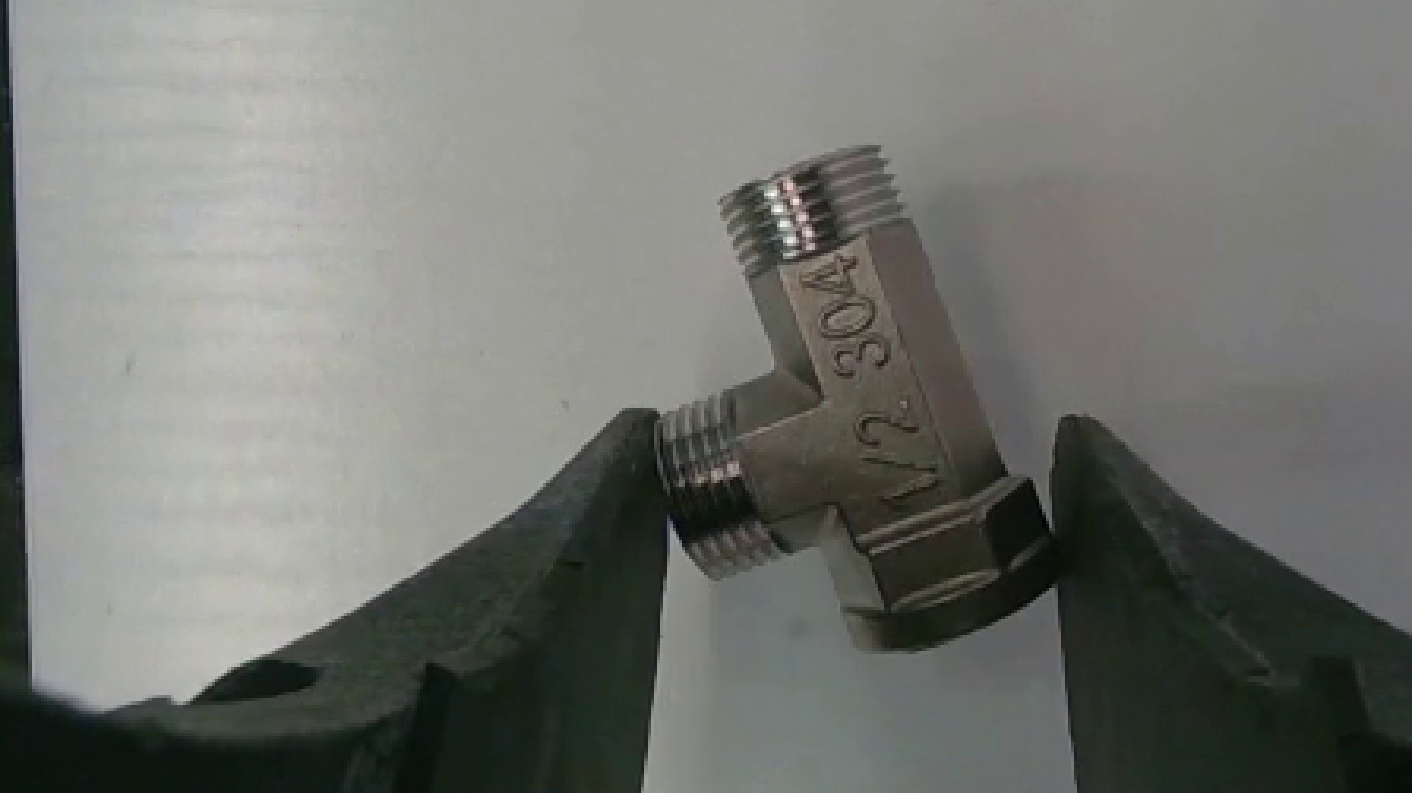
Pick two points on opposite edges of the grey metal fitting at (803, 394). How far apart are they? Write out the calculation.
Physical span ≈ 5.2 cm
Edge pixels: (721, 213), (918, 648)
Span in the image = √((918 − 721)² + (648 − 213)²) = 478 px
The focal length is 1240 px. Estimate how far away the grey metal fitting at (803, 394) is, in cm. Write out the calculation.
Depth = focal length × physical span ÷ span in the image = 1240 × 5.2 ÷ 478 = 13.5 cm
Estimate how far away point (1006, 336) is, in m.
0.174
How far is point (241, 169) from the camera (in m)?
0.161
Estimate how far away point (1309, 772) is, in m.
0.062
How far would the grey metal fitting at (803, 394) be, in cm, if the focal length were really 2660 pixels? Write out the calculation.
Depth = focal length × physical span ÷ span in the image = 2660 × 5.2 ÷ 478 = 28.9 cm
